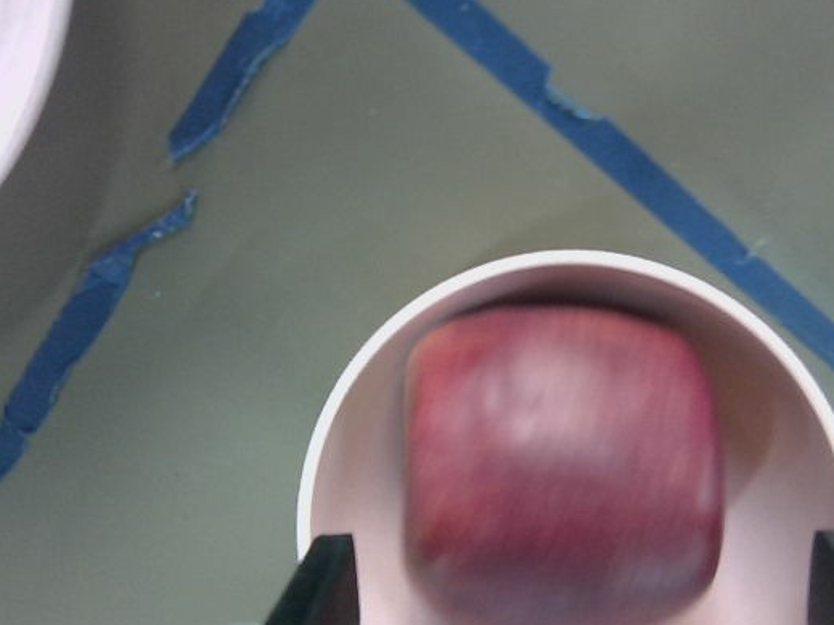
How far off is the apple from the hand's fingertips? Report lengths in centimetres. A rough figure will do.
about 2 centimeters
